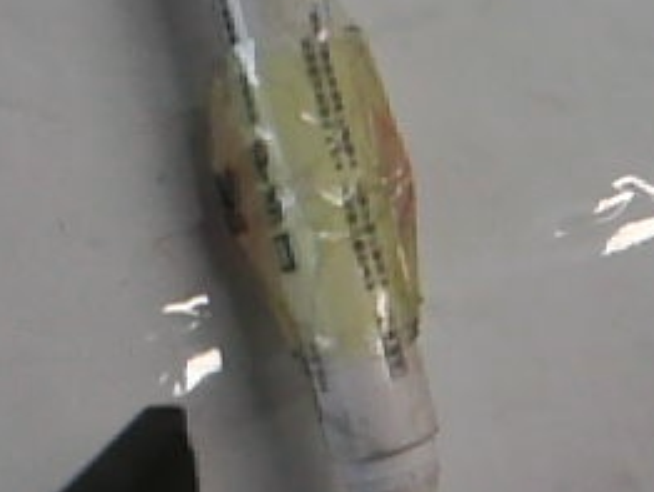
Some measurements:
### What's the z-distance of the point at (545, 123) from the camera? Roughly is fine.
0.21 m.

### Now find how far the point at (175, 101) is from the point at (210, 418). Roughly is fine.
0.05 m.

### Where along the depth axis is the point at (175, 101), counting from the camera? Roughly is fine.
0.18 m.

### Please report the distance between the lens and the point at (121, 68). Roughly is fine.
0.18 m.

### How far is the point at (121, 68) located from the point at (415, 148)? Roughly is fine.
0.05 m.

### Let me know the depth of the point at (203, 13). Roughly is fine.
0.19 m.

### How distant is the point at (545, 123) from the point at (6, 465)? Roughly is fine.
0.10 m.

